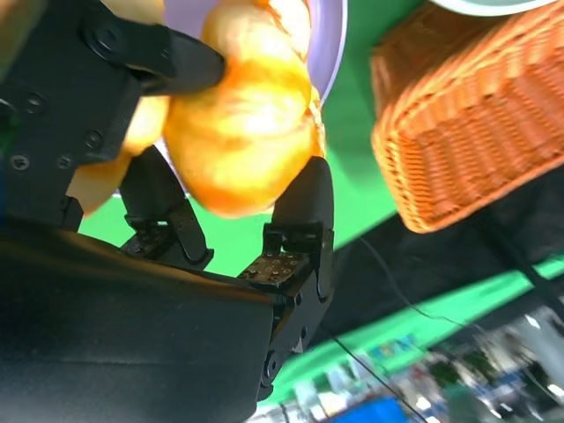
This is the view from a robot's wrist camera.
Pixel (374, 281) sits 72.8 cm from the camera.
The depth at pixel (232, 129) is 11.8 cm.
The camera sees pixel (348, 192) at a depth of 36.8 cm.
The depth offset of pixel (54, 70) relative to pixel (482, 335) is -82.9 cm.
